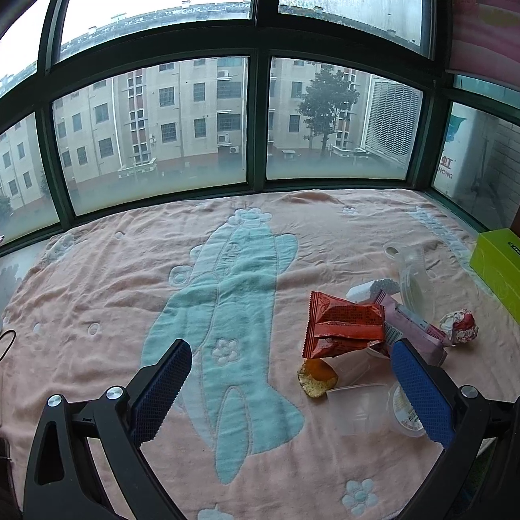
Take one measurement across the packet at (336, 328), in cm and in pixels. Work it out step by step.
Actual span ≈ 8.7 cm
Opposite edges: (307, 324), (384, 335)
Span in pixels = √((384 − 307)² + (335 − 324)²) = 78 px
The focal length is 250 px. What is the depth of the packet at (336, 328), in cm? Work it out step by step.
Distance from the camera = focal length × actual span / span in pixels = 250 × 8.7 / 78 = 27.9 cm
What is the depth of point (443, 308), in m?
0.37
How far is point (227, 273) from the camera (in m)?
0.41
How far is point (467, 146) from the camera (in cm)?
76.1
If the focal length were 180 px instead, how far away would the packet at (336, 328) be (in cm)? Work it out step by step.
Distance from the camera = focal length × actual span / span in pixels = 180 × 8.7 / 78 = 20.1 cm
